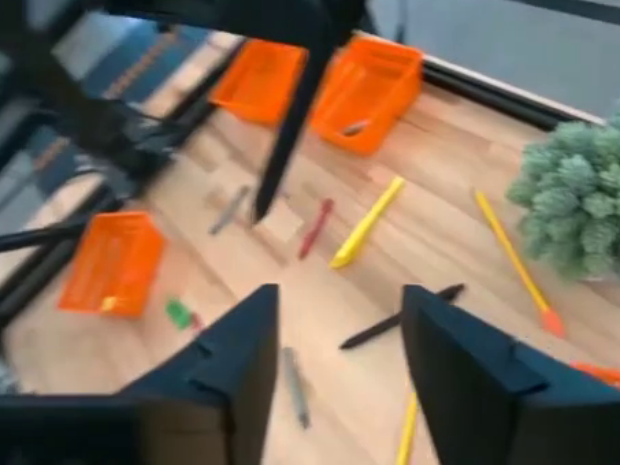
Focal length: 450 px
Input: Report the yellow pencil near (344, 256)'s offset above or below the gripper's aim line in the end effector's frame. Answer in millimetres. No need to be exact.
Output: The up/down offset of the yellow pencil near (344, 256) from the tool axis, in the gripper's own frame, is 161mm down.
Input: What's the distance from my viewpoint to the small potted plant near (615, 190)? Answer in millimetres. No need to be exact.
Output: 319mm.
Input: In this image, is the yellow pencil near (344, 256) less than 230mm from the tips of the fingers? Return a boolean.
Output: False
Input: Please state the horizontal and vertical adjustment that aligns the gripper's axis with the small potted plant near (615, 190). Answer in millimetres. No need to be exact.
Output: In gripper coordinates, pointing the fingers straight at the small potted plant near (615, 190) calls for a shift of 215mm right and 32mm down.
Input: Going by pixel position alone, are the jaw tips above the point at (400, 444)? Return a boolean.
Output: True.
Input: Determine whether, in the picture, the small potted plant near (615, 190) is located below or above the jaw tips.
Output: The small potted plant near (615, 190) appears above the jaw tips in the picture.
